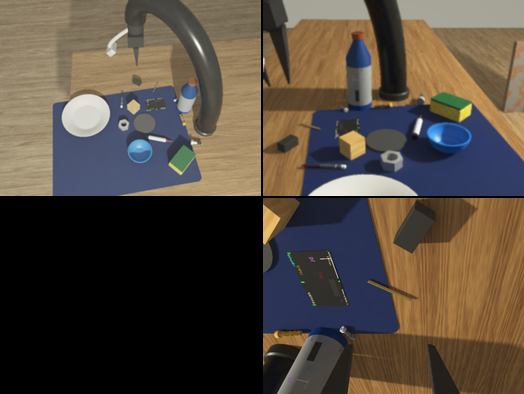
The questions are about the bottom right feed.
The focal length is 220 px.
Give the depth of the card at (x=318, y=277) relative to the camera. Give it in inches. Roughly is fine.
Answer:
11 inches
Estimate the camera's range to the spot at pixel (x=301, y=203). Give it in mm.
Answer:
218 millimetres
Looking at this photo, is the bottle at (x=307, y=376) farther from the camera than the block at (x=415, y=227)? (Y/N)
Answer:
Y
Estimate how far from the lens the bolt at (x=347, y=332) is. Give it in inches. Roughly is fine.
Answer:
13 inches
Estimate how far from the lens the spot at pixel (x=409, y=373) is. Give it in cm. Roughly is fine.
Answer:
40 centimetres
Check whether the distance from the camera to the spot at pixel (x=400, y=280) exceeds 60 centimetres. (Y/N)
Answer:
N
